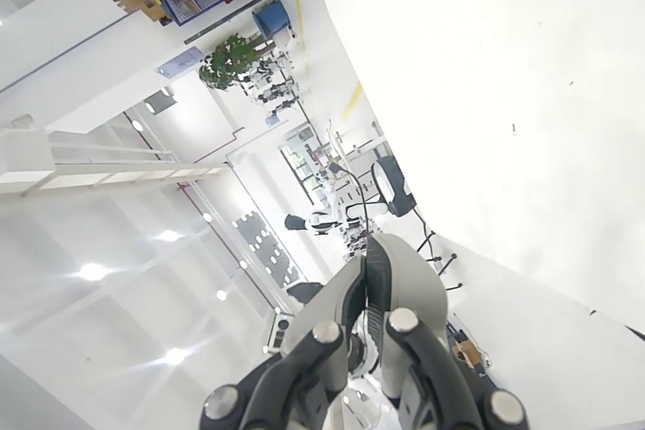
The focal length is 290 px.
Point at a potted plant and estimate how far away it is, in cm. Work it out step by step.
Pixel: (233, 56)
Opposite edges: (206, 84), (250, 40)
Apparent span = sqrt((250 - 206)^2 + (84 - 40)^2) = 62 px
Real span: about 102.2 cm
Depth = focal length * real span / apparent span = 290 * 102.2 / 62 = 478.0 cm
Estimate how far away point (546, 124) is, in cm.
23.3
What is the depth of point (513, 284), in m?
2.153
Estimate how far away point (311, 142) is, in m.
6.685
